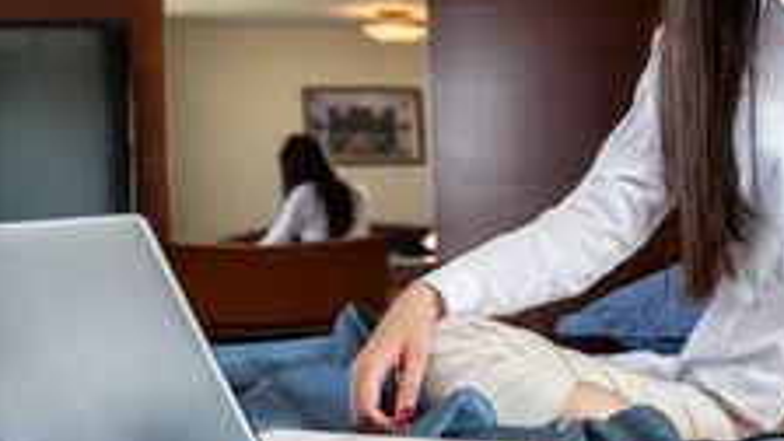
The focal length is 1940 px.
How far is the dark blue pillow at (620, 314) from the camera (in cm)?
377.0
